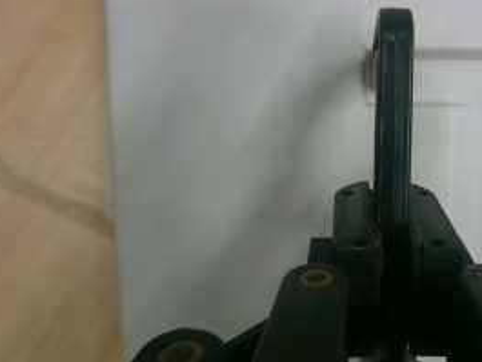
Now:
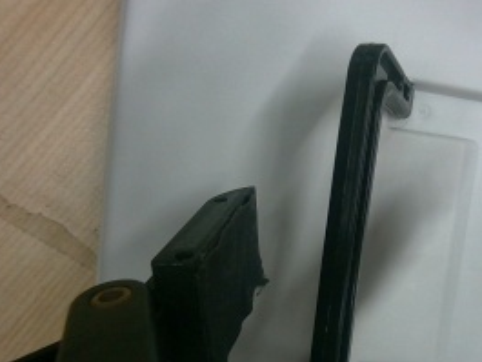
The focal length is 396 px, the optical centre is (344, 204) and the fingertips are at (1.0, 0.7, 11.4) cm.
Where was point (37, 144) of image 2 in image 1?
[68, 139]
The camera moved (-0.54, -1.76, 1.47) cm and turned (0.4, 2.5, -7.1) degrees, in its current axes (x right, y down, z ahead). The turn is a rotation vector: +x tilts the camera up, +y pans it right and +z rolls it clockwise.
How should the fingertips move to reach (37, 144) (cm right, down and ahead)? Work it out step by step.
Match in image 1: (68, 139)
Lens distortion: small
Corrected for the turn = (68, 139) rotated by (-0.4, -2.5, 7.1) degrees = (52, 104)
Parallax in y = 104 - 144 = -40 px
Pixels from centre = 104 - 204 = -100 px
Depth = (focal length · move down - pixels from centre · move ahead) / parallax = (396 · (-1.76) - (-100) · 1.47) / (-40) = (-696.96 - (-147)) / (-40) = -549.96 / (-40) = 13.7 cm
Right of the camera = (x - centre x) · depth / focal length = (37 - 344) · 13.7 / 396 = -10.6 cm
Down from the camera = (y - centre y) · depth / focal length = (144 - 204) · 13.7 / 396 = -2.1 cm
Offset = (right, down, depth) - fingertips = (-10.6, -2.1, 13.7) - (1.0, 0.7, 11.4) = (-11.6, -2.8, 2.3) cm
Between the fingers? no
